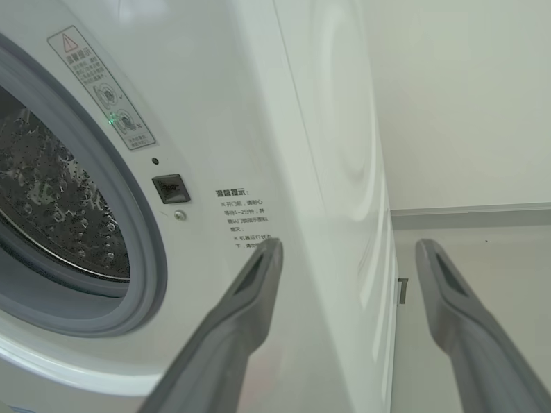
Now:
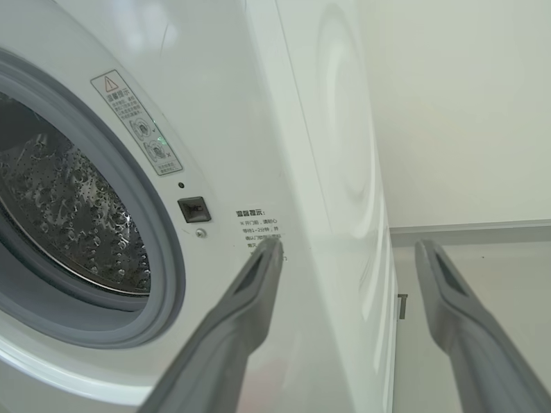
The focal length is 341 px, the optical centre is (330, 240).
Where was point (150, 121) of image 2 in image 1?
[115, 86]
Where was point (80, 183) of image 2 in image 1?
[65, 162]
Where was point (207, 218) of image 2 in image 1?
[186, 198]
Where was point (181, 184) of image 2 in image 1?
[155, 160]
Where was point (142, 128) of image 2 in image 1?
[108, 94]
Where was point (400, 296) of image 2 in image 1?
[401, 280]
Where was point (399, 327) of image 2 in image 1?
[399, 313]
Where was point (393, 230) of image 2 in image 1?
[395, 213]
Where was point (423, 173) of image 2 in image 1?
[426, 153]
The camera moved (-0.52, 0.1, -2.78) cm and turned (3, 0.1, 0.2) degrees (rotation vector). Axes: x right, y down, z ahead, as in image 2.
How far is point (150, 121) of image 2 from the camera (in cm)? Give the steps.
Match in image 1: (115, 86)
Lens distortion: small
Corrected for the turn = (115, 86) rotated by (-3, -0.1, -0.2) degrees = (118, 108)
Shift in x = 118 - 150 = -32 px
Pixels from centre = 118 - 330 = -212 px
Depth = (focal length * move right - pixels from centre * move ahead) / shift = (341 * (-0.52) - (-212) * (-2.78)) / (-32) = (-177.32 - 589.36) / (-32) = -766.68 / (-32) = 24.0 cm
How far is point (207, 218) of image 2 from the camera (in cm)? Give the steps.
Match in image 1: (186, 198)
Lens distortion: small
Corrected for the turn = (186, 198) rotated by (-3, -0.1, -0.2) degrees = (186, 217)
Shift in x = 186 - 207 = -21 px
Pixels from centre = 186 - 330 = -144 px
Depth = (focal length * move right - pixels from centre * move ahead) / shift = (341 * (-0.52) - (-144) * (-2.78)) / (-21) = (-177.32 - 400.32) / (-21) = -577.64 / (-21) = 27.5 cm
